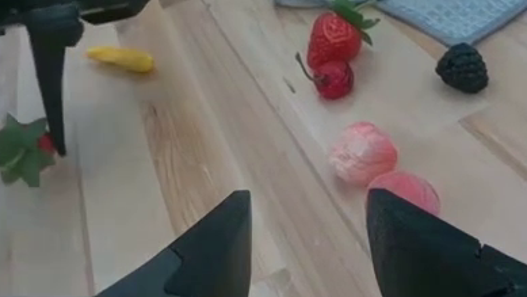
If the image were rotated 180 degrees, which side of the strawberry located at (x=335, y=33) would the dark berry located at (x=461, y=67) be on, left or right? left
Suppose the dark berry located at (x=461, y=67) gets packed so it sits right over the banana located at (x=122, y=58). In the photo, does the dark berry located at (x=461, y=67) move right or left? left
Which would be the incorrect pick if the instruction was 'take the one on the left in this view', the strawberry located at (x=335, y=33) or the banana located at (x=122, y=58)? the strawberry
